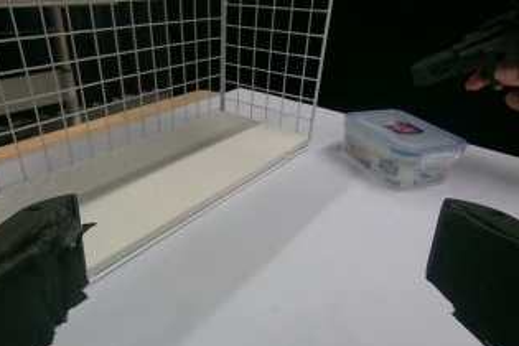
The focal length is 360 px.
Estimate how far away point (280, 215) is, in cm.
35.1
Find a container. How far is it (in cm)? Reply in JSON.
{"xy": [404, 147], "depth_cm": 37.7}
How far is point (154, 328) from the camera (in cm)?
23.5
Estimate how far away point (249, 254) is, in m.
0.301
